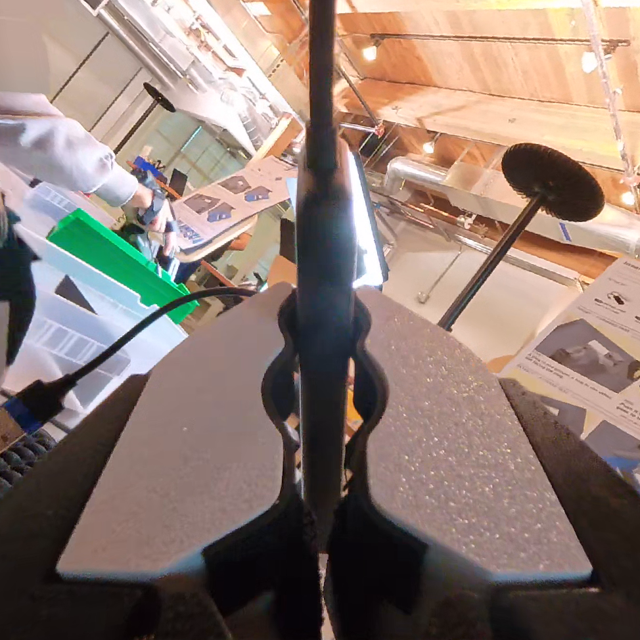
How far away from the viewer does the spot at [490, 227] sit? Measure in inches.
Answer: 191.7 inches
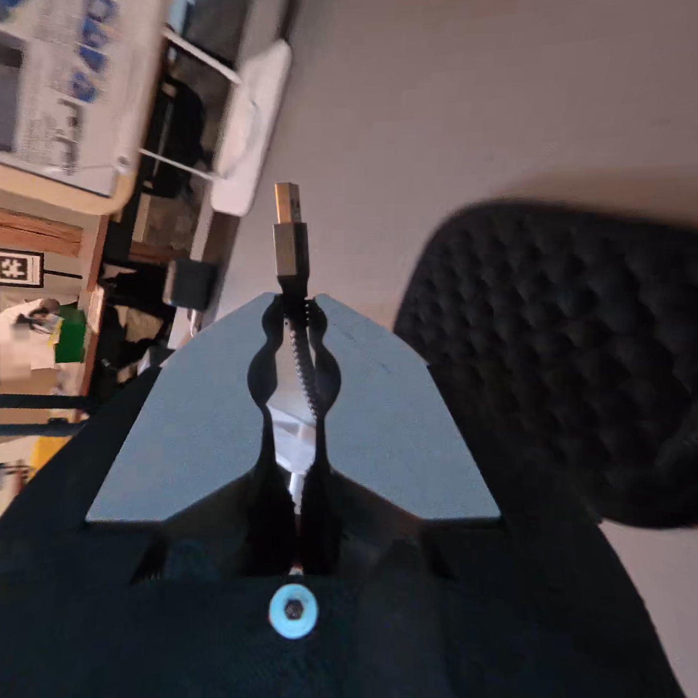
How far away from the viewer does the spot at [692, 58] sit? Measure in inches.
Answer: 7.7 inches
